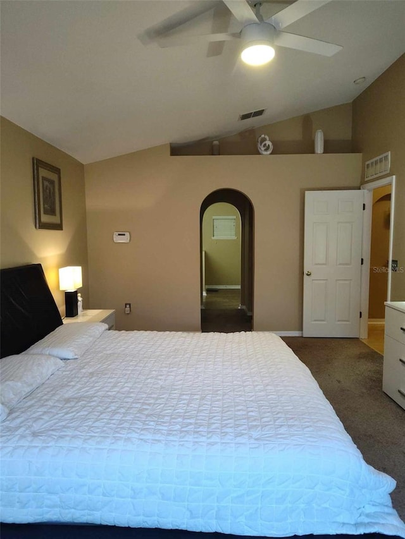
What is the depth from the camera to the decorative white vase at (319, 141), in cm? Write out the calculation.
Edge pixels: (319, 129), (318, 154)
Physical size across the line of sight ≈ 33.7 cm
Size in the image = √((319 − 318)² + (154 − 129)²) = 25 px
Focal length ≈ 320 px
Depth = focal length × physical size / size in the image = 320 × 33.7 / 25 = 431.4 cm
